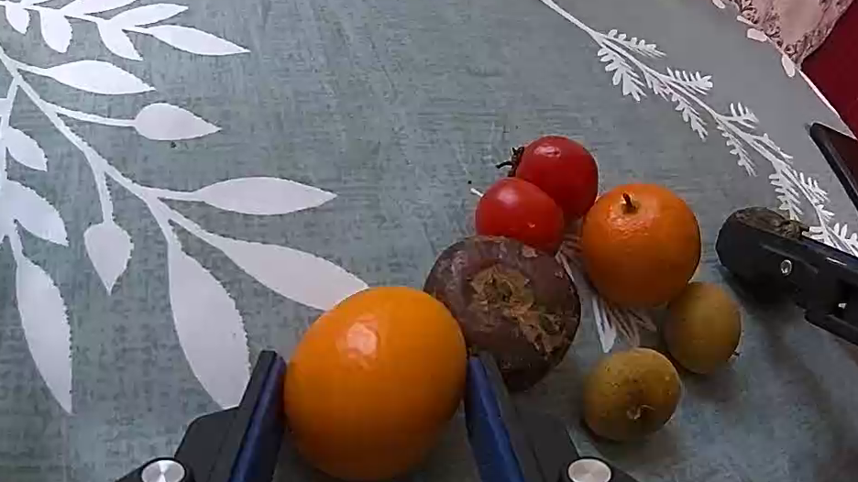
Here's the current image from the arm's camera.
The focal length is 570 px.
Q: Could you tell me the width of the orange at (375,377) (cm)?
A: 3.3 centimetres
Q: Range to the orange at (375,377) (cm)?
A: 10.4 centimetres
